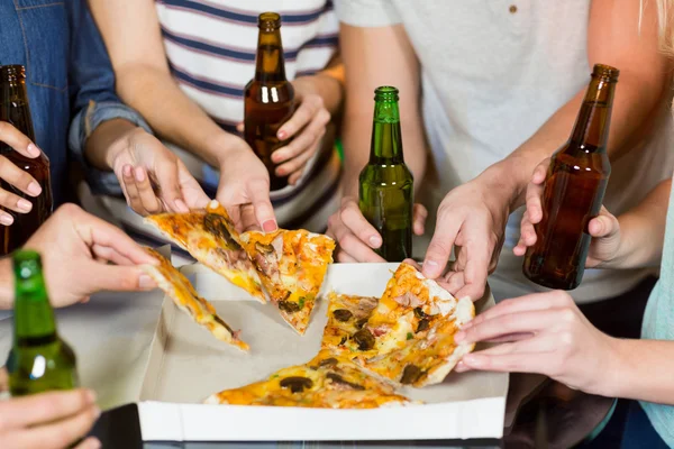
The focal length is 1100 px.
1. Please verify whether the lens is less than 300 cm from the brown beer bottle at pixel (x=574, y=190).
yes
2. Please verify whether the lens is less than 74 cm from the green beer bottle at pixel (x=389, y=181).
no
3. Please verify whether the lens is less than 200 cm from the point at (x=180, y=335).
yes
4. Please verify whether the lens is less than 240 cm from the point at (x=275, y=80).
yes
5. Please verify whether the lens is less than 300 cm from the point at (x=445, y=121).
yes
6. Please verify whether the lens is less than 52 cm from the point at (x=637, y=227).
no
